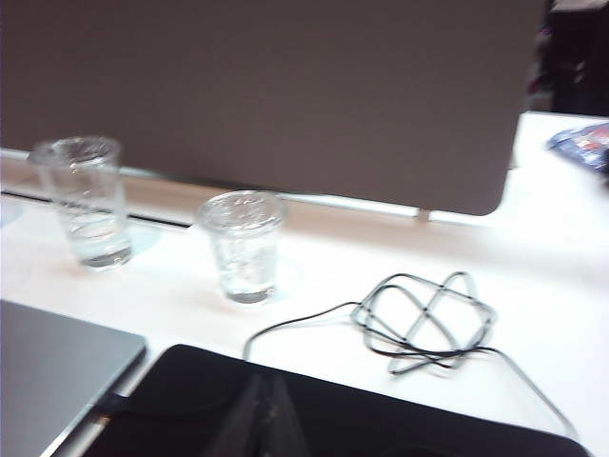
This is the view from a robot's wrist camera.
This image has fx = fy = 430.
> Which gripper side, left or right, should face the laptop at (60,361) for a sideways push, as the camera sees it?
left
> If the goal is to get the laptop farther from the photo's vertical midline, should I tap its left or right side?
right
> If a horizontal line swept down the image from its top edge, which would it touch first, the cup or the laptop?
the cup
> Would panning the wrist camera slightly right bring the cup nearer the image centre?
no
